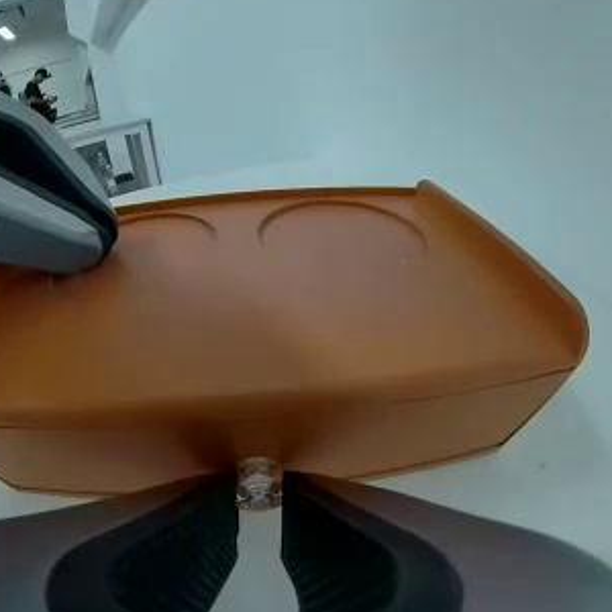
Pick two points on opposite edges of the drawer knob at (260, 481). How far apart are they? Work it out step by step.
True size ~ 1.6 cm
Endpoints: (260, 457), (260, 511)
Apparent size = 511 - 457 = 54 px
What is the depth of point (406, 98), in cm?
35.1
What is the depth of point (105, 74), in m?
2.079
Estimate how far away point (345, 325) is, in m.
0.090
